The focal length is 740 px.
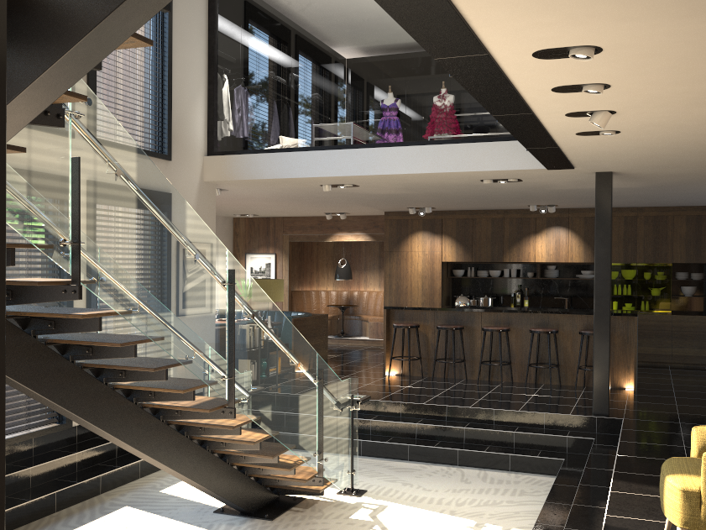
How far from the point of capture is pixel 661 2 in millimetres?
3003

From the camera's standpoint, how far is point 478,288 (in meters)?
14.4

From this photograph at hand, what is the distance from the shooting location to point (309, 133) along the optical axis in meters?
31.8

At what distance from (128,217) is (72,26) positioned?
228 cm

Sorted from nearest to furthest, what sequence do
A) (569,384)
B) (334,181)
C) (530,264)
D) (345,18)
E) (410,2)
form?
(410,2), (334,181), (569,384), (530,264), (345,18)

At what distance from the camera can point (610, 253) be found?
8140 mm

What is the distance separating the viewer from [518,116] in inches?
205

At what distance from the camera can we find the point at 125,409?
193 inches

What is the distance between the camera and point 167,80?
29.1 ft

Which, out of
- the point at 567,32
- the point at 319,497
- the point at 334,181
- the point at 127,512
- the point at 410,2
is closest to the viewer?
the point at 410,2

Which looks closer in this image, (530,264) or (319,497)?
(319,497)

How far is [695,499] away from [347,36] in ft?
104

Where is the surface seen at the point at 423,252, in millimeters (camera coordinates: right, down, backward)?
(1333, -237, -14021)

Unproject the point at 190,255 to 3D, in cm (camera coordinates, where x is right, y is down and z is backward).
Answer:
(-101, -6, -470)

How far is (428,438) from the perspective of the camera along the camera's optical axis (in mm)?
8468

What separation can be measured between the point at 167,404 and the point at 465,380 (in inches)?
249

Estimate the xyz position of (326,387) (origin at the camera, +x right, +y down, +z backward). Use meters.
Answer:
(-0.23, 1.09, -6.63)

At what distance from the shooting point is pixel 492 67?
3.97 metres

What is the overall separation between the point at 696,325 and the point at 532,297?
117 inches

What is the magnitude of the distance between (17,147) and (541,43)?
93.5 inches

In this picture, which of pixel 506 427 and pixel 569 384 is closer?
pixel 506 427

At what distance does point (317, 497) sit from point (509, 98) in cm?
415
